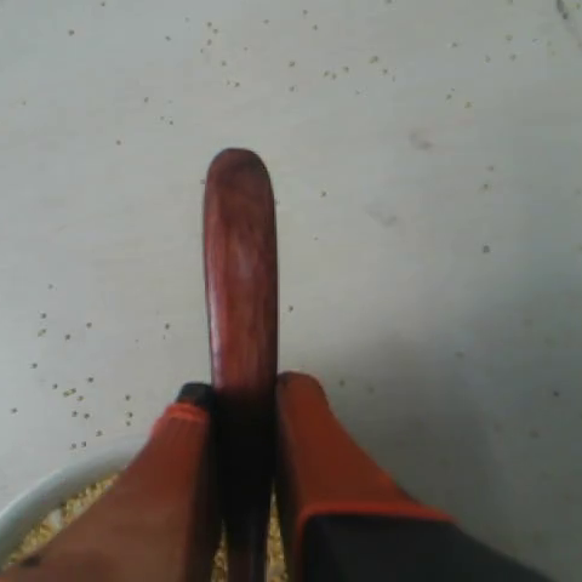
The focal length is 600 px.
[request] What's the horizontal offset of the bowl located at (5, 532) from the tool tip in this view? No need to be exact.
[reply] 6 centimetres left
[request] Using the camera on my hand, how far up or down is the bowl from where I point? No need to be exact.
[reply] 4 centimetres down
